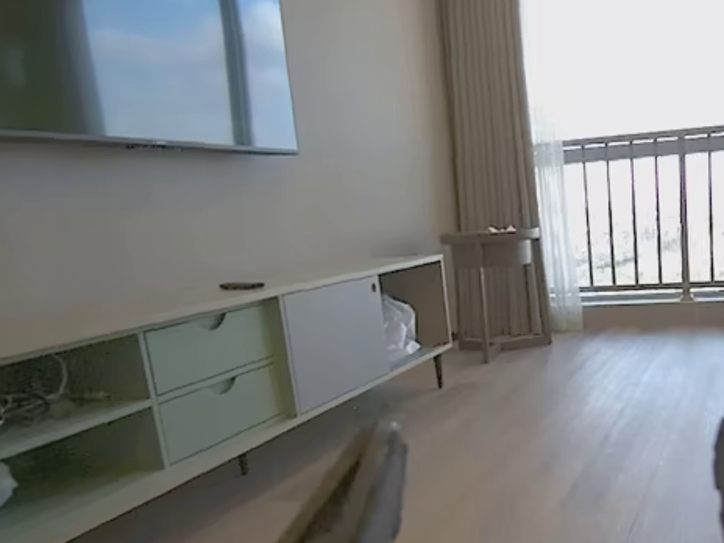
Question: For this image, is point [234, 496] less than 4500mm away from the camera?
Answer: yep

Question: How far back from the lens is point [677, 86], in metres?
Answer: 3.232m

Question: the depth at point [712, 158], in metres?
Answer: 3.203m

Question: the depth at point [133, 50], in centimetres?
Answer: 198.8cm

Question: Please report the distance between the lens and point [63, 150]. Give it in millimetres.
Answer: 1905mm

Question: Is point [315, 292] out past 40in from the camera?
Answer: yep

